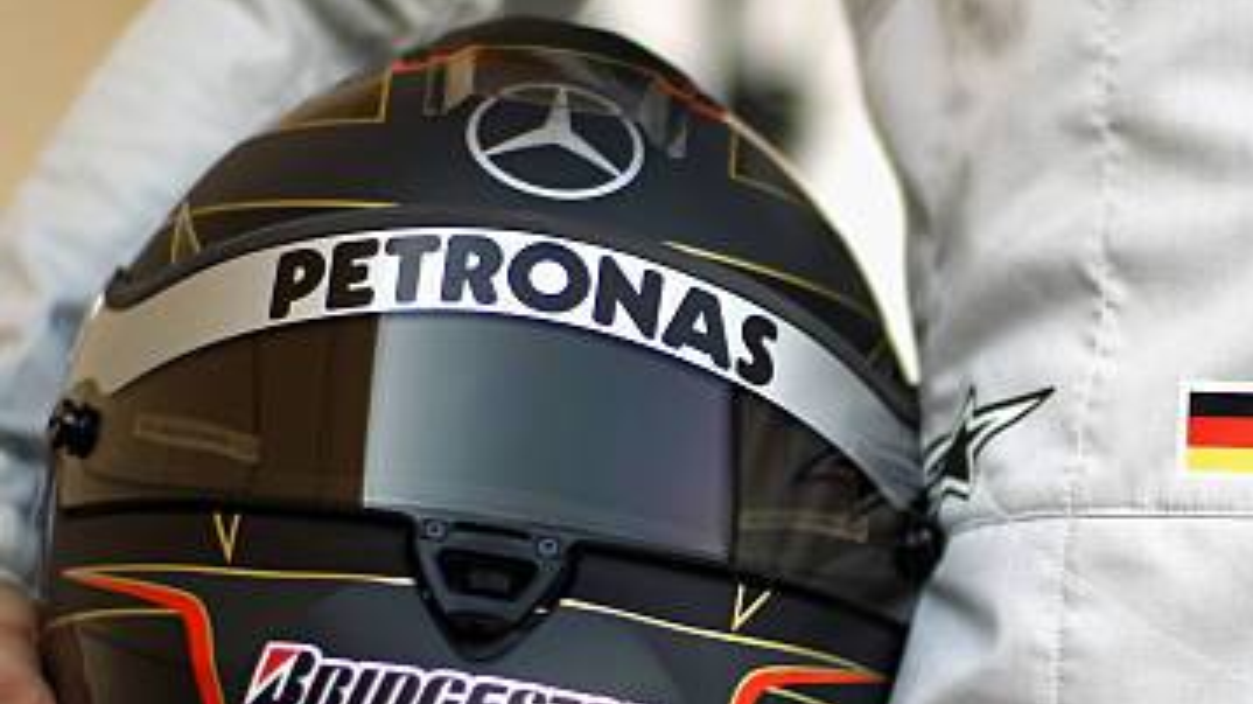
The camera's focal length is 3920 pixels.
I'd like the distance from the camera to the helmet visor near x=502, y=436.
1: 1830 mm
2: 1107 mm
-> 2
